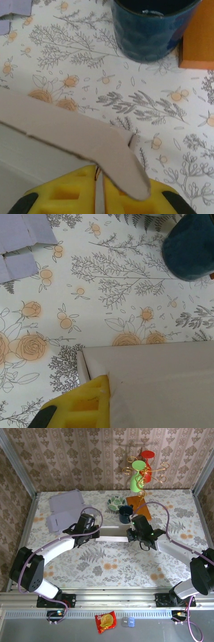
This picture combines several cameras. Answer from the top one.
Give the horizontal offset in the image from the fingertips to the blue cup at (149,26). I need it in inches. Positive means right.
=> +1.9
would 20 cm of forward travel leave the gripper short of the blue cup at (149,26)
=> nope
